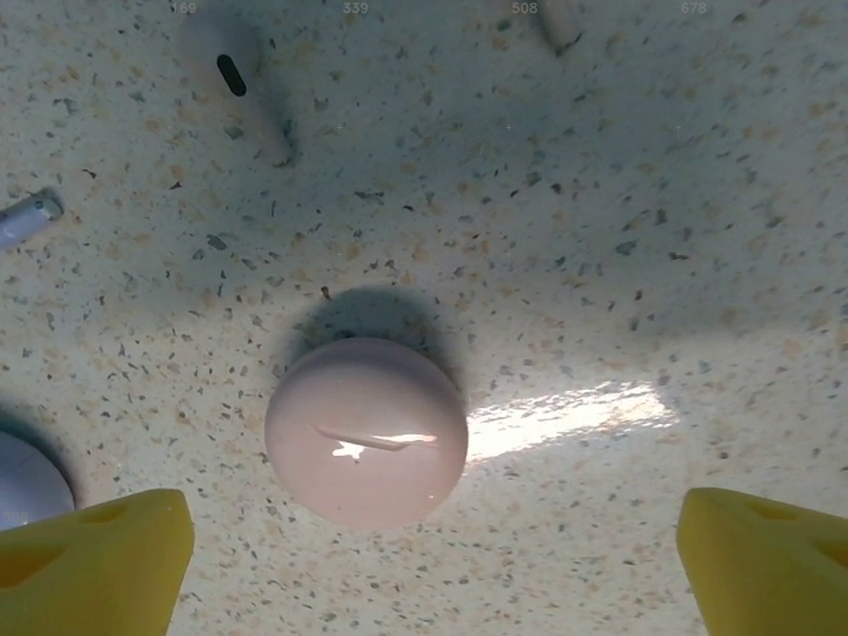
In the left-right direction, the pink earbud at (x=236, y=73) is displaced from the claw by 39mm left.
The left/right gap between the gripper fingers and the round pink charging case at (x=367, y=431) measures 15mm left.
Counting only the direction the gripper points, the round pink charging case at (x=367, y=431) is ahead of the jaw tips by 25mm.
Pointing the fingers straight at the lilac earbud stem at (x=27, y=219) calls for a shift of 99mm left and 40mm up.
